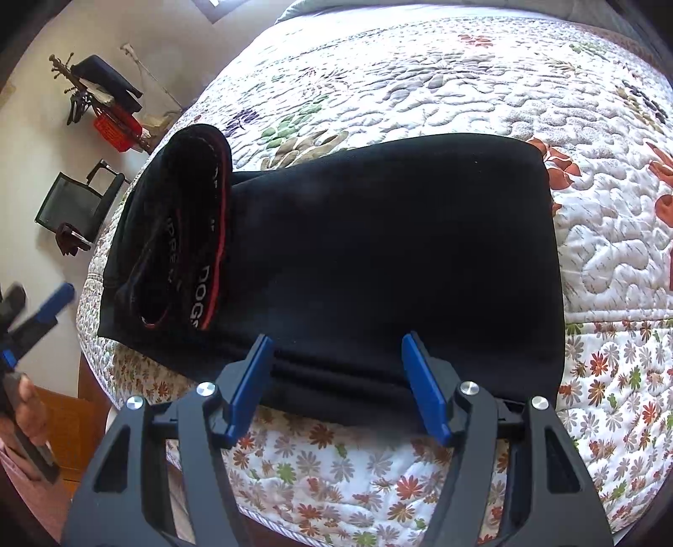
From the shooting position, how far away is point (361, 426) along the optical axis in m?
0.107

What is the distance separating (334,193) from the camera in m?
0.141

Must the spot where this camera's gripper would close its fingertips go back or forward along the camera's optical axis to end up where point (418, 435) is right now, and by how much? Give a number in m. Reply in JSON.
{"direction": "back", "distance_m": 0.029}

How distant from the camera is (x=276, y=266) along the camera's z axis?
0.152 m

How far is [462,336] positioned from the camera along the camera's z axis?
105mm

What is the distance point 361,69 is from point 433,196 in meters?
0.270

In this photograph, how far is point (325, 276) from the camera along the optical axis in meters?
0.138

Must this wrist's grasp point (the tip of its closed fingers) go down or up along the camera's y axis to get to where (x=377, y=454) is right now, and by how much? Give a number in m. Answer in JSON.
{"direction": "down", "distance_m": 0.050}

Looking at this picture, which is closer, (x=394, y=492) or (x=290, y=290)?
(x=394, y=492)

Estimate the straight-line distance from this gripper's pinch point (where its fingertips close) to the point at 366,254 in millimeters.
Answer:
50

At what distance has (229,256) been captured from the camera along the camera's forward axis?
0.170m

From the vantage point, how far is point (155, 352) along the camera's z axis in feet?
0.567

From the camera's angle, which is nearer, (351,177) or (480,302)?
(480,302)

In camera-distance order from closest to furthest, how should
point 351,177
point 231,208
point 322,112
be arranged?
point 351,177, point 231,208, point 322,112

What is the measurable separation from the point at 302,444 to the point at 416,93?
11.40 inches

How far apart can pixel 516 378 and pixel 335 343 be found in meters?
0.089

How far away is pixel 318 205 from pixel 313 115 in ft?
0.534

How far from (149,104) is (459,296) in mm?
2878

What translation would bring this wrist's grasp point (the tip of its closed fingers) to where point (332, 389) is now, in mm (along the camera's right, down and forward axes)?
(-3, 18, -13)

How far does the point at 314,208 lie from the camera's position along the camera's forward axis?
0.479ft

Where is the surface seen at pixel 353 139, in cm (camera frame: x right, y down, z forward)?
(1.4, -11.5, 19.3)

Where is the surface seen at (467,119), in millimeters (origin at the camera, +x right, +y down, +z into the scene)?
(101, -123, 155)

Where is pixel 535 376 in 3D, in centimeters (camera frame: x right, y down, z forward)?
(8.9, 4.4, 8.4)

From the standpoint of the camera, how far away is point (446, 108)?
16.8 centimetres

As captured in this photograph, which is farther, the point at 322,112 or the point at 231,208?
the point at 322,112

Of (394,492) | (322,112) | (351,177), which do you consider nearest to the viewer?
(394,492)

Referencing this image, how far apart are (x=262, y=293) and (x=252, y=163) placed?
166 millimetres
